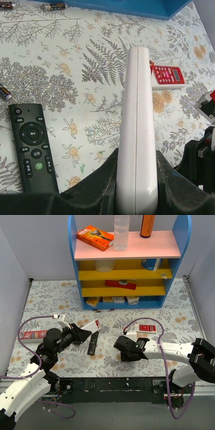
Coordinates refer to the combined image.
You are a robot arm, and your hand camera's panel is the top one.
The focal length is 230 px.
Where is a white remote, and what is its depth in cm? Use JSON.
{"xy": [136, 131], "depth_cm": 10.6}
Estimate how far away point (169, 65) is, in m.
0.509
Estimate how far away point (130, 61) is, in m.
0.153
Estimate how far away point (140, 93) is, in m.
0.126
